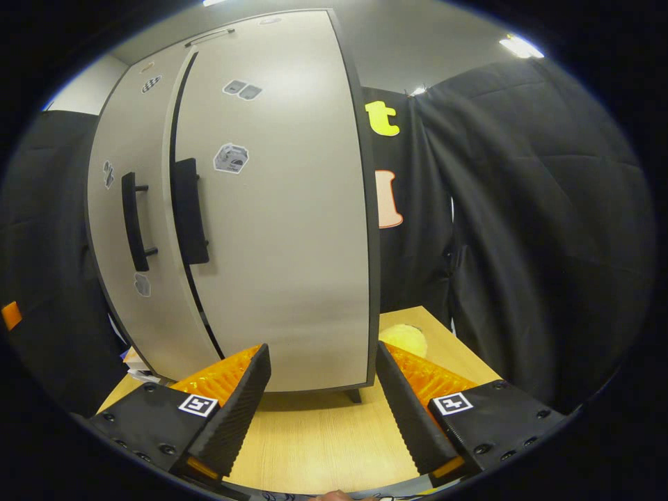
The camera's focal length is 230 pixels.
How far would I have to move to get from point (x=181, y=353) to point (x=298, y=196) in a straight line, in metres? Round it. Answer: 0.37 metres.
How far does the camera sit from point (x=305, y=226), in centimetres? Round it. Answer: 28 centimetres.
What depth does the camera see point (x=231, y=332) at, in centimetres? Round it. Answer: 29 centimetres.
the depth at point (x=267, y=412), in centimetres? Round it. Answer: 38 centimetres.
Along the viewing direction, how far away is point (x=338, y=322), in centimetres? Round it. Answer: 32 centimetres.
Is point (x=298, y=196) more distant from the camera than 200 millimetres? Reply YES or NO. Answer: YES.
